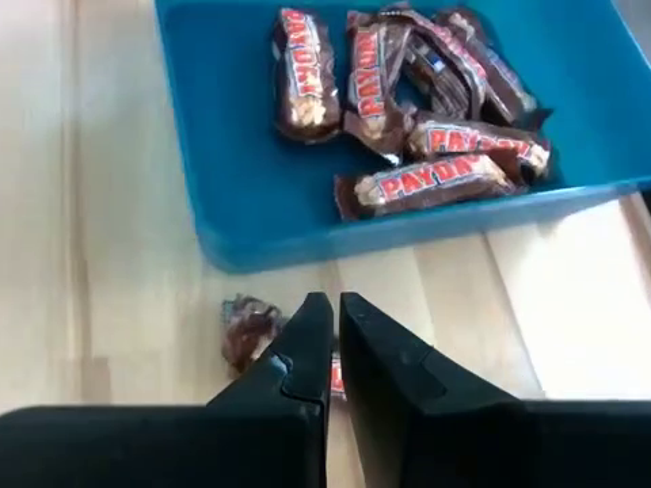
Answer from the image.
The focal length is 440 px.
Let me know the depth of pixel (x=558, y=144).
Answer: 29.3 cm
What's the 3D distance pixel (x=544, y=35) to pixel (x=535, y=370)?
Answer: 21.4 cm
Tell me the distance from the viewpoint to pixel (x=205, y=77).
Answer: 23.8 cm
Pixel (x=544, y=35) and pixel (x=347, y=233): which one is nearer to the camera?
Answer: Pixel (x=347, y=233)
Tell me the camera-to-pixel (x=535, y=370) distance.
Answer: 23.7 cm
